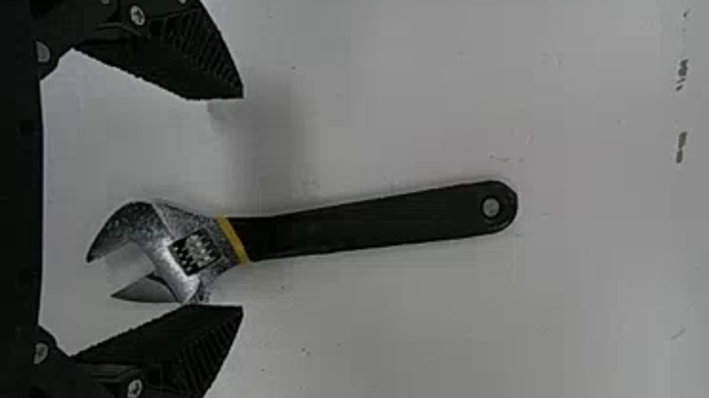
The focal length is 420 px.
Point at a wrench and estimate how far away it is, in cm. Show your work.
Position in the image: (197, 246)
Endpoints: (88, 256), (491, 233)
Span in pixels = √((491 − 88)² + (256 − 233)²) = 404 px
True span ≈ 18.1 cm
Distance = focal length × true span ÷ span in pixels = 420 × 18.1 ÷ 404 = 18.8 cm
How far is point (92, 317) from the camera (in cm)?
18.8
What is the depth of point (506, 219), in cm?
19.7
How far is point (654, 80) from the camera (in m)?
0.206
